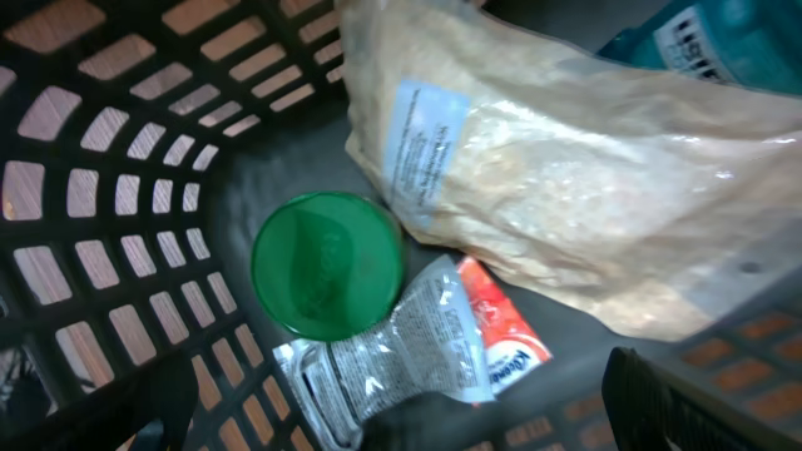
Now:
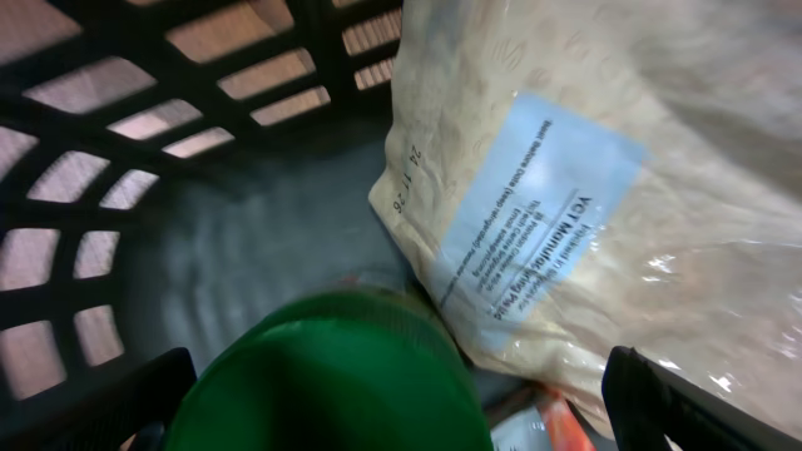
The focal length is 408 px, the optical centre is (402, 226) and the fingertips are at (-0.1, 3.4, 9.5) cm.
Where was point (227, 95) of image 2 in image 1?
[256, 96]
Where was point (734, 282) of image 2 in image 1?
[528, 163]
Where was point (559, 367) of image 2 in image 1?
[464, 234]
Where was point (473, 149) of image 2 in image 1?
[385, 110]
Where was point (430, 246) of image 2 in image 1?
[378, 169]
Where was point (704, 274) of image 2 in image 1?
[512, 161]
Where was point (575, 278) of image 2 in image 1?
[450, 172]
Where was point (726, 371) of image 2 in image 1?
[541, 217]
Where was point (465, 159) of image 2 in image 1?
[383, 116]
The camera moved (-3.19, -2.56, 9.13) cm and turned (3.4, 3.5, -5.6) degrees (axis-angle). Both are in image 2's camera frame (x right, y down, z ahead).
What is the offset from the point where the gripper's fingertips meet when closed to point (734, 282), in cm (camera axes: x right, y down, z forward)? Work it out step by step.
Same point in image 1: (528, 163)
Lens distortion: small
Without the rotation = (528, 163) rotated by (-3.4, -3.5, 5.6) degrees = (505, 199)
Disparity in x = 505 - 734 = -229 px
Pixels from centre = 505 - 402 = 103 px
Depth = (focal length * move right - pixels from centre * move ahead) / disparity = (408 * (-3.19) - 103 * 9.13) / (-229) = (-1301.52 - 940.39) / (-229) = -2241.91 / (-229) = 9.8 cm
Right of the camera: about 8.1 cm
Down from the camera: about 1.4 cm
From the fingertips = (right, down, depth) - fingertips = (8.1, 1.4, 9.8) - (-0.1, 3.4, 9.5) = (8.2, -2.0, 0.3) cm
Between the fingers? no
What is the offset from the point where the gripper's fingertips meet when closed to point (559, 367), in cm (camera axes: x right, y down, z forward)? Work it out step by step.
Same point in image 1: (464, 234)
Lens distortion: small
Without the rotation = (464, 234) rotated by (-3.4, -3.5, 5.6) degrees = (437, 263)
Disparity in x = 437 - 559 = -122 px
Pixels from centre = 437 - 402 = 35 px
Depth = (focal length * move right - pixels from centre * move ahead) / disparity = (408 * (-3.19) - 35 * 9.13) / (-122) = (-1301.52 - 319.55) / (-122) = -1621.07 / (-122) = 13.3 cm
Right of the camera = (x - centre x) * depth / focal length = (559 - 402) * 13.3 / 408 = 5.1 cm
Down from the camera = (y - centre y) * depth / focal length = (367 - 226) * 13.3 / 408 = 4.6 cm
From the fingertips = (right, down, depth) - fingertips = (5.1, 4.6, 13.3) - (-0.1, 3.4, 9.5) = (5.2, 1.2, 3.8) cm
Between the fingers? no
